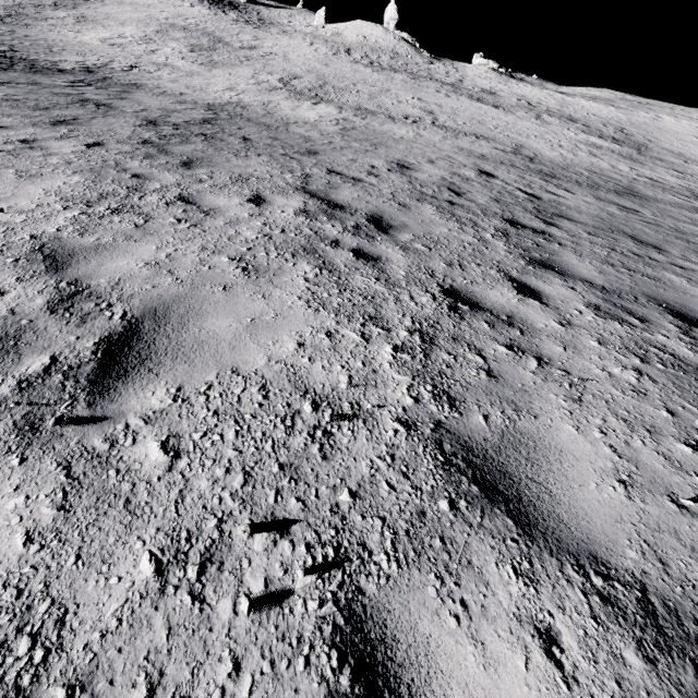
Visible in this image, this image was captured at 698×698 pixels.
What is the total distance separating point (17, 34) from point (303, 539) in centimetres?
4034

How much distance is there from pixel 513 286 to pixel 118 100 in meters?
14.5

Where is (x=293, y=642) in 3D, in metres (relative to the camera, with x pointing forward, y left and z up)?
(1.31, 0.21, -1.10)

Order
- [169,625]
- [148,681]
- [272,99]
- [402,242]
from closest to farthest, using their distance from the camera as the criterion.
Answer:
[148,681], [169,625], [402,242], [272,99]

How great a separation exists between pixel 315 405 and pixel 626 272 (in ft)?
18.4

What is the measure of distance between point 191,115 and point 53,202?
981 cm

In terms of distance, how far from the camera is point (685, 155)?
891 inches

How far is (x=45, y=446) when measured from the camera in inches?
70.7

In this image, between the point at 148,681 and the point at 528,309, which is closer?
the point at 148,681

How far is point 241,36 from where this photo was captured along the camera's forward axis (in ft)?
128

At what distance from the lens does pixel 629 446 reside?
89.7 inches

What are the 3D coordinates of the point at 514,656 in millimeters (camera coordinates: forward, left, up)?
(1350, -639, -1187)

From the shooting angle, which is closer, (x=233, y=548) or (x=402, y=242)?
(x=233, y=548)

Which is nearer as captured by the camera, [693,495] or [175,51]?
[693,495]

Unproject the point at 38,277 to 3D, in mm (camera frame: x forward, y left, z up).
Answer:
(2984, 2653, 611)

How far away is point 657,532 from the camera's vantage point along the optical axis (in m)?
1.81

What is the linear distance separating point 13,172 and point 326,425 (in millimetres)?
6207

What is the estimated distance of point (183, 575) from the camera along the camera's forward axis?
4.69ft

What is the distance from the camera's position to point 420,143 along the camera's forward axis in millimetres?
14547

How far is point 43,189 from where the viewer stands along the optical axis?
181 inches

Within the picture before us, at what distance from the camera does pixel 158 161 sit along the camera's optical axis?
650 centimetres

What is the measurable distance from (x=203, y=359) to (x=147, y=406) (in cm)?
49

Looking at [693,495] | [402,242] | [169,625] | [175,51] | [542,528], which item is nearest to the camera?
[169,625]
